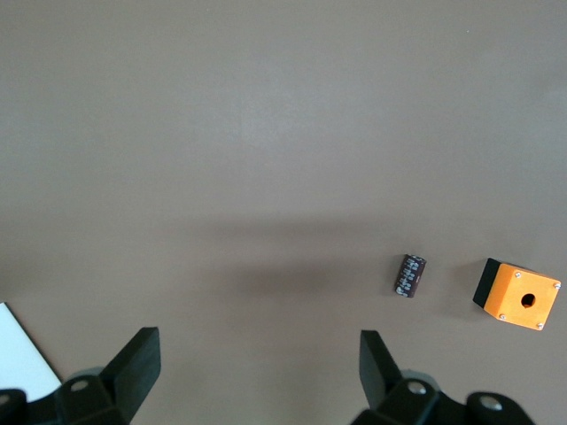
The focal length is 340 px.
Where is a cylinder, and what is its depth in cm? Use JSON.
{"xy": [410, 275], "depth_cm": 51.6}
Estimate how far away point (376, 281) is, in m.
0.54
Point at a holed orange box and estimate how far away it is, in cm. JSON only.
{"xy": [521, 294], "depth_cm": 48.3}
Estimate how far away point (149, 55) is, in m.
0.49
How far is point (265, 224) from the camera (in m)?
0.53
